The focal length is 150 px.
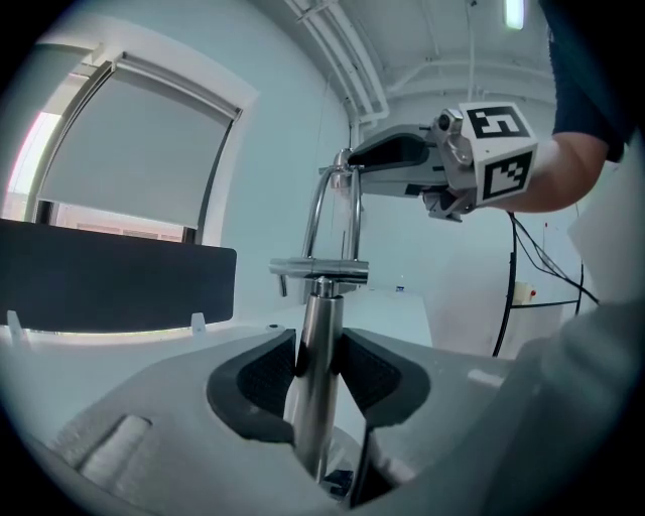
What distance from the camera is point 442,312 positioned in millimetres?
1152

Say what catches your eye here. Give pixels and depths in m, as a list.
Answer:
- upright stem [316,343]: 0.095 m

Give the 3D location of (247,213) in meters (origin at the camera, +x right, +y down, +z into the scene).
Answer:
(-0.297, -0.174, 0.560)

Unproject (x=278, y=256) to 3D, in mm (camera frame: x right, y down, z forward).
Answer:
(-209, -1, 719)

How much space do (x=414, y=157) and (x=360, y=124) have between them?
2023mm

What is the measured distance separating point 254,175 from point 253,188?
0.06 meters

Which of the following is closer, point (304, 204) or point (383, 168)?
point (383, 168)

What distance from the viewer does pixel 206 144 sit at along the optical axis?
1.697ft

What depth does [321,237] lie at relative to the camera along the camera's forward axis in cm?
107.5

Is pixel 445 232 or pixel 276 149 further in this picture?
pixel 445 232

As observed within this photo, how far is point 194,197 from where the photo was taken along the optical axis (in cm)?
52.9

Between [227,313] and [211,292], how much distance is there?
0.09 meters

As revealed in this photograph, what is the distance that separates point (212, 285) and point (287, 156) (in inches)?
28.24

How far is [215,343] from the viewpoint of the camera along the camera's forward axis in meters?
0.33

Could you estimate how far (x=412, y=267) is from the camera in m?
1.33

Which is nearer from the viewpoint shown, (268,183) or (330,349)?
(330,349)

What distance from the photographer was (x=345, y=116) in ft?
4.39

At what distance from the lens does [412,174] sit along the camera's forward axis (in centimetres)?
12.7
